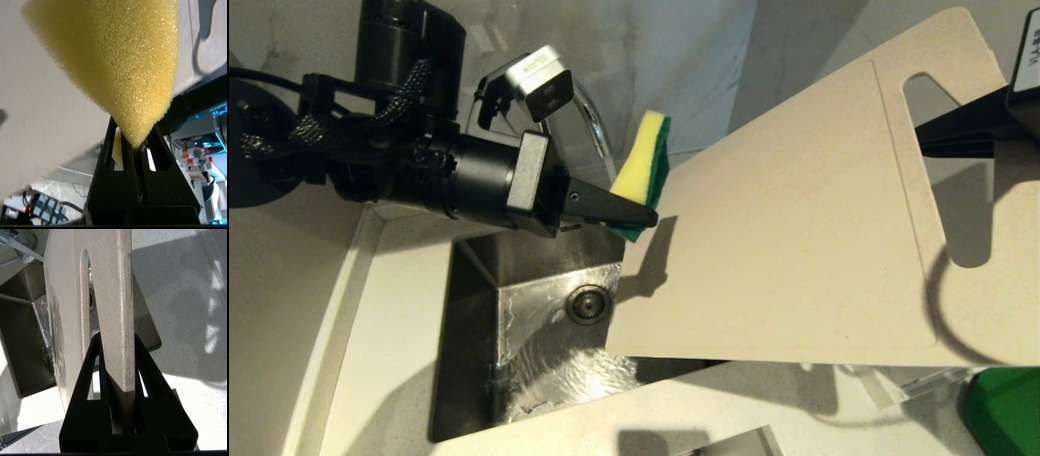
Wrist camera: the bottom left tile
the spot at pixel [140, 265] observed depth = 51.4 centimeters
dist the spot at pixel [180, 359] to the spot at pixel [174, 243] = 27.4 centimeters
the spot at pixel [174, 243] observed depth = 48.5 centimeters
